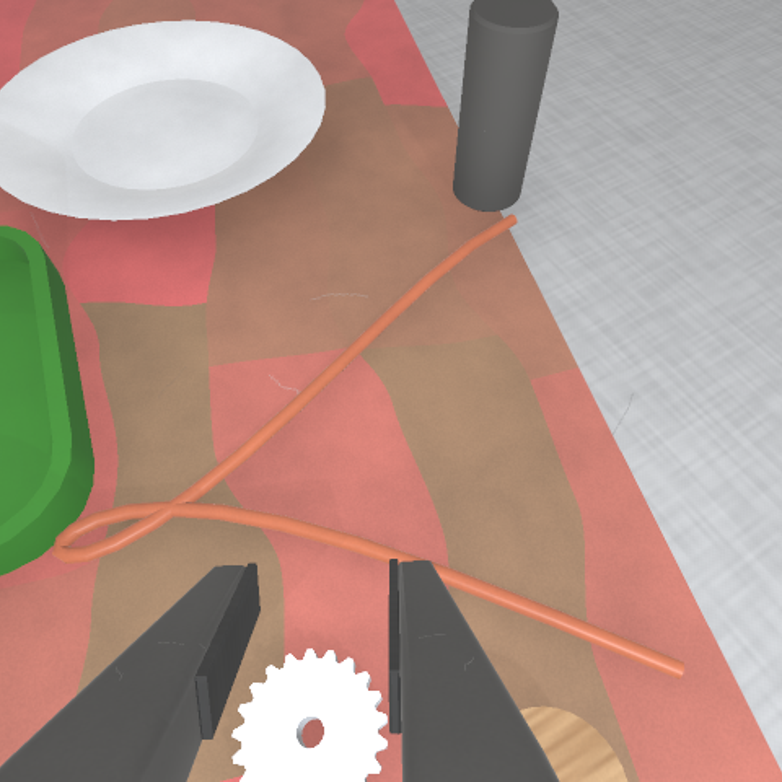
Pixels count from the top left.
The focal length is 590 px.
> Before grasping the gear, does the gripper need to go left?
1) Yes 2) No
1) Yes
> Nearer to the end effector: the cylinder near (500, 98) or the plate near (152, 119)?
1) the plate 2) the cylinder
2) the cylinder
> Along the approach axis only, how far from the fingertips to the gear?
0.4 in
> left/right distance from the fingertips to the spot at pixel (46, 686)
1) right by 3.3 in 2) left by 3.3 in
2) left by 3.3 in
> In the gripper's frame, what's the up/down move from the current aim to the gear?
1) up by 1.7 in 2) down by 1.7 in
2) down by 1.7 in
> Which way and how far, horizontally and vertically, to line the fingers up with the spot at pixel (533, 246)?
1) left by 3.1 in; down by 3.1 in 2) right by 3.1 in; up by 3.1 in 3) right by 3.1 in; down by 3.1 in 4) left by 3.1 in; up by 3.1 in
2) right by 3.1 in; up by 3.1 in
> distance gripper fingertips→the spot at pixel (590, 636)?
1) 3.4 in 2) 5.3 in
1) 3.4 in
